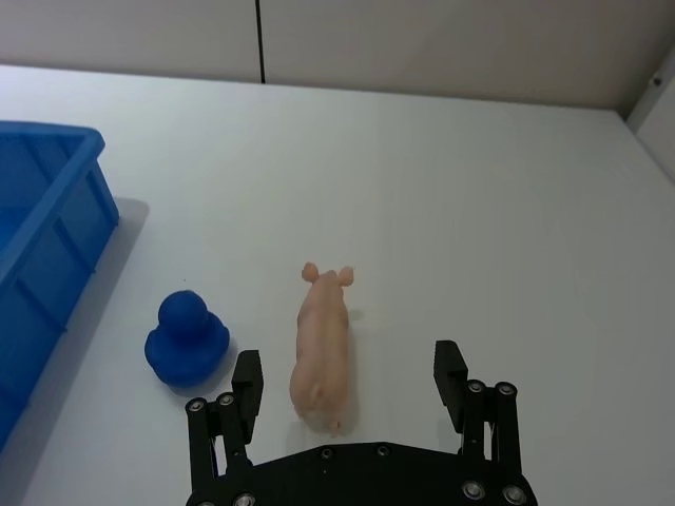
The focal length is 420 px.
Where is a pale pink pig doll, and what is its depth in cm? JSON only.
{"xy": [324, 349], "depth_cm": 22.7}
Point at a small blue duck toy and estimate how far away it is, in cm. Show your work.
Position in the image: (187, 339)
Opposite edges: (158, 312), (211, 375)
Span in pixels = sqrt((211 - 158)^2 + (375 - 312)^2) = 82 px
Physical span ≈ 4.6 cm
Depth = focal length * physical span / span in pixels = 420 * 4.6 / 82 = 23.6 cm
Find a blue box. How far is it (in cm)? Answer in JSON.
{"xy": [42, 242], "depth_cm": 23.2}
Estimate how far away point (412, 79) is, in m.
0.481
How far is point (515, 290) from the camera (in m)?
0.306
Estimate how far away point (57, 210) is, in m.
0.240
